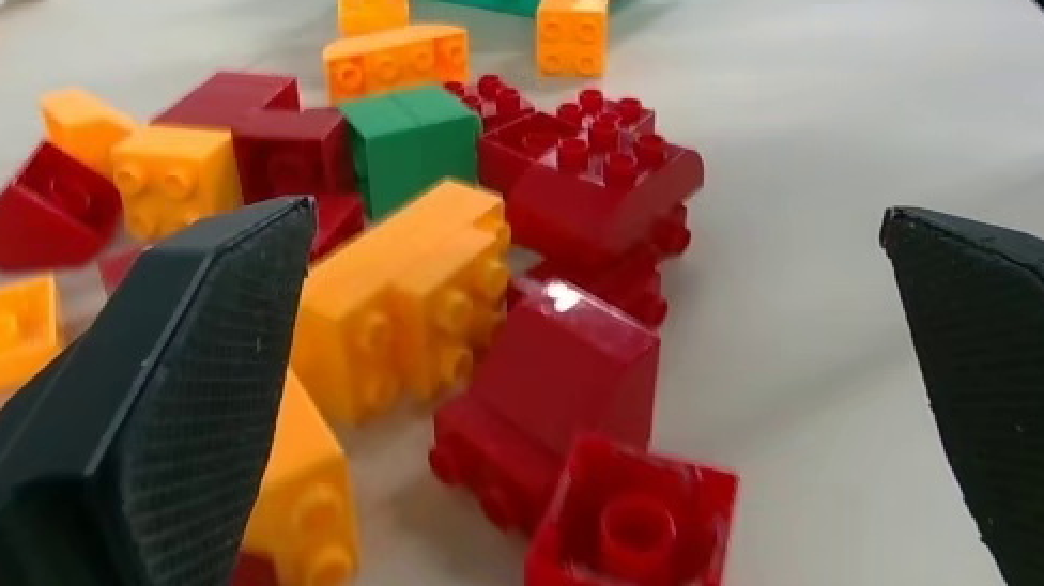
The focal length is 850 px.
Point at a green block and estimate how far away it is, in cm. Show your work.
Location: (416, 137)
Opposite edges: (353, 163), (480, 133)
Size in pixels = sqrt((480 - 353)^2 + (163 - 133)^2) = 130 px
True size: about 4.4 cm
Distance = focal length * true size / size in pixels = 850 * 4.4 / 130 = 28.8 cm
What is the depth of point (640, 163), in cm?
25.3
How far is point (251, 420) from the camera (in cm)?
8.1
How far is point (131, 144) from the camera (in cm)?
26.4
